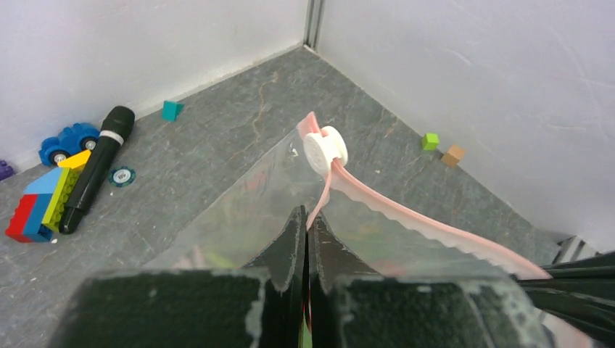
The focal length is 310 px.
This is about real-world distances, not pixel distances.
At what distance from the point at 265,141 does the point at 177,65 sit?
22.9 cm

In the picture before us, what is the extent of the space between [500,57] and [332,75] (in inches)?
13.72

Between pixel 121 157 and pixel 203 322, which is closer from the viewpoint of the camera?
pixel 203 322

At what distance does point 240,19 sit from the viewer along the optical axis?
0.64 metres

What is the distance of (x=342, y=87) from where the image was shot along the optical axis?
2.364 feet

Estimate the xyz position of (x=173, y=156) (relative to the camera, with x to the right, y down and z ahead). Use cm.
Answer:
(-24.9, -3.2, 56.1)

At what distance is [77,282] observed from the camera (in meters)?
0.43

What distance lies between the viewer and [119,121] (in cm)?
53.7

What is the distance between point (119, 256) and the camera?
0.46 metres

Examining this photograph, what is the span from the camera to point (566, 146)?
1.670ft

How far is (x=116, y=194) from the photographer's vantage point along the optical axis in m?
0.51

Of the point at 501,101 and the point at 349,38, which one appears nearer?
the point at 501,101

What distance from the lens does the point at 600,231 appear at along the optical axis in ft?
1.78

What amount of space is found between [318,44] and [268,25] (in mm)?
163

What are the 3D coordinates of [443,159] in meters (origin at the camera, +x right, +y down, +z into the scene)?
(0.266, -0.032, 0.636)

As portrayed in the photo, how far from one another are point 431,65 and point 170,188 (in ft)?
1.76
